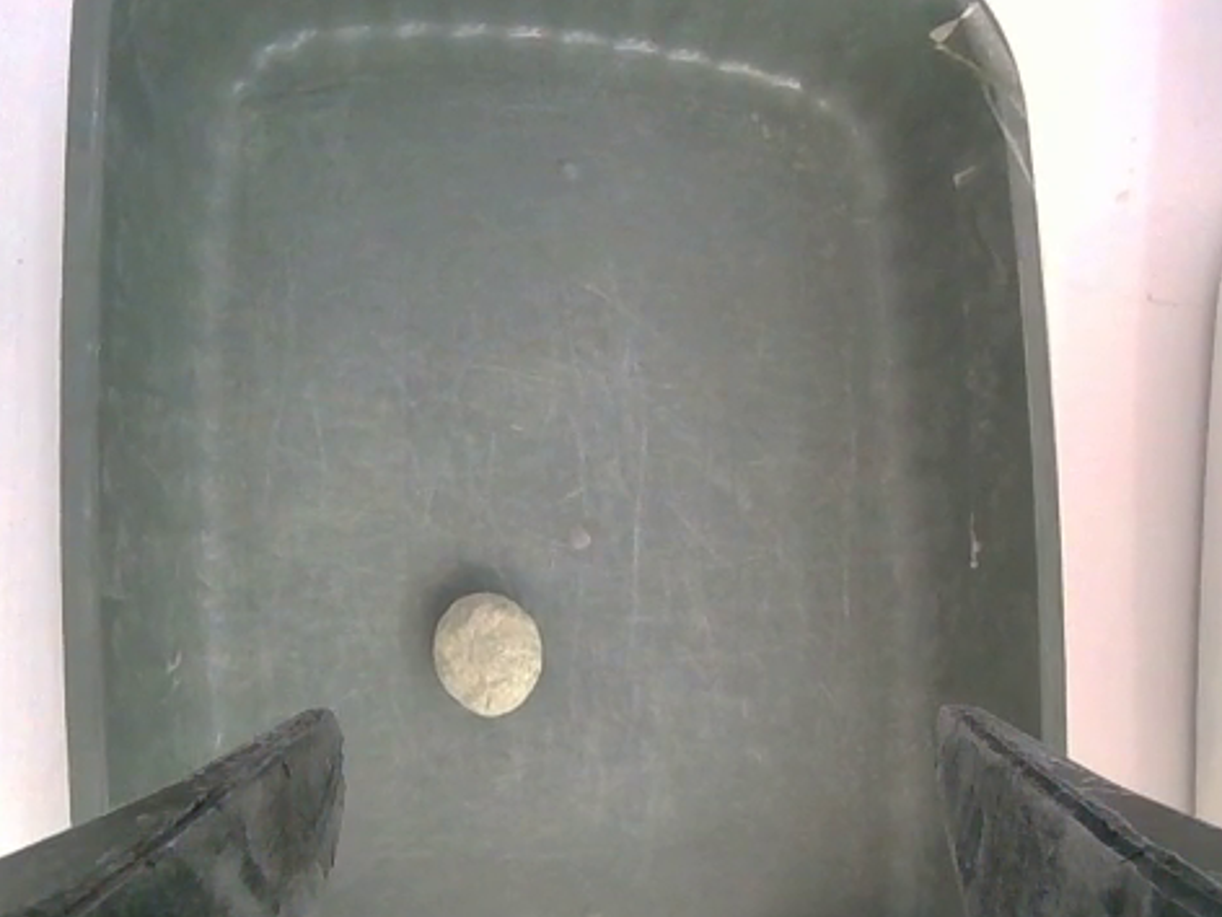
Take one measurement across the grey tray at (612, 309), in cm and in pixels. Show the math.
True span ~ 25.6 cm
Opposite edges: (68, 606), (1055, 606)
Apparent span = 1055 - 68 = 987 px
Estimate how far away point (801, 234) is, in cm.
33.9
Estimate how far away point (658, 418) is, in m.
0.325
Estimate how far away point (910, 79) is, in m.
0.314
